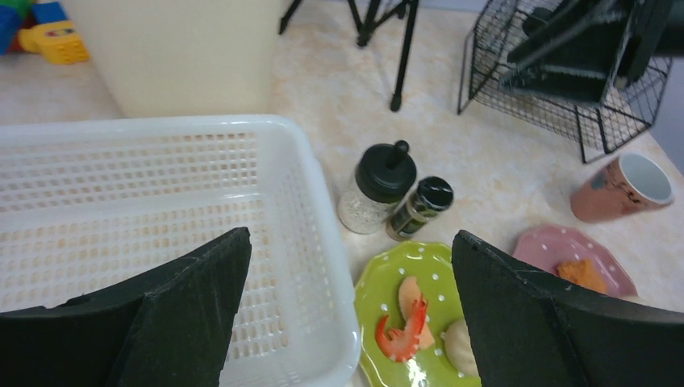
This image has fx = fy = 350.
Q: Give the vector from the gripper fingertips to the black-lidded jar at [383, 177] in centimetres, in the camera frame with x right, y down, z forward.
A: (3.6, -3.5, 20.2)
